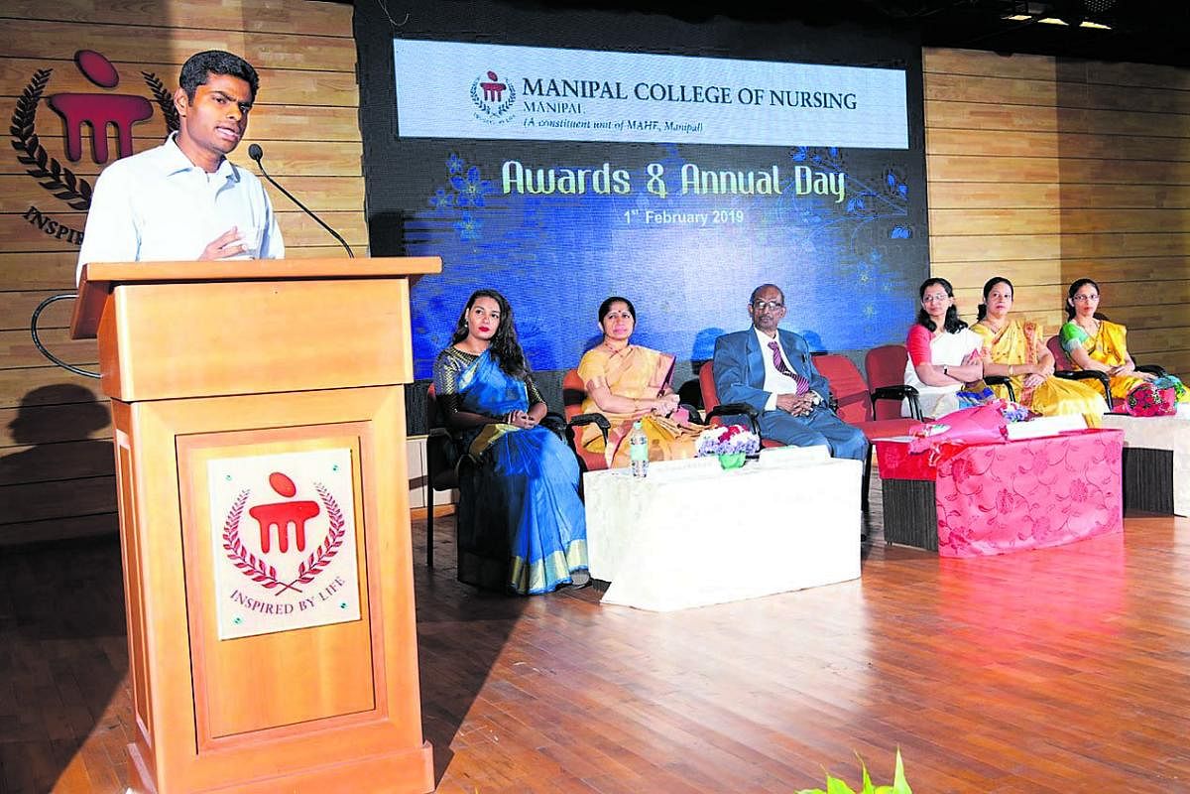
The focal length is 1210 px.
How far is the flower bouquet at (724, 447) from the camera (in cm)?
430.5
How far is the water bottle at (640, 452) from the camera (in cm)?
410.2
